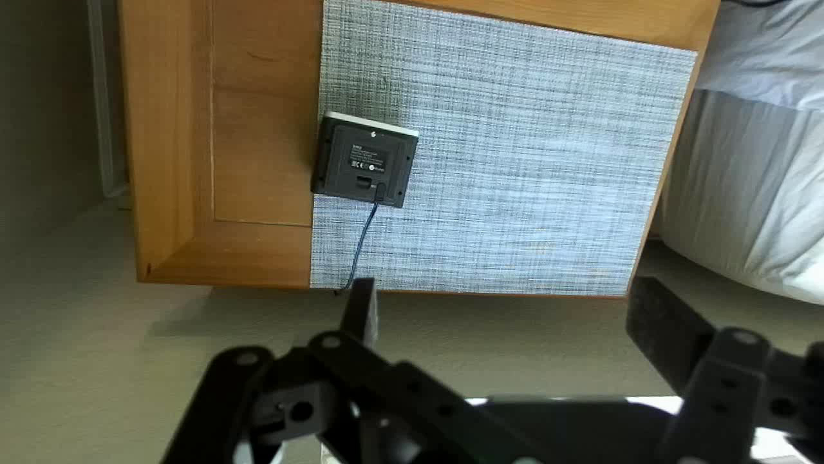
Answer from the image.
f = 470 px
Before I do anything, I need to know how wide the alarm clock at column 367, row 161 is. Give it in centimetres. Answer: About 9.8 centimetres.
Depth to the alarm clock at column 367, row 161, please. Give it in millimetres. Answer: About 482 millimetres.
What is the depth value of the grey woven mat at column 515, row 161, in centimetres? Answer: About 57.8 centimetres.
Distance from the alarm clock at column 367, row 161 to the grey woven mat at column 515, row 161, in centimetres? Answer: About 19.8 centimetres.
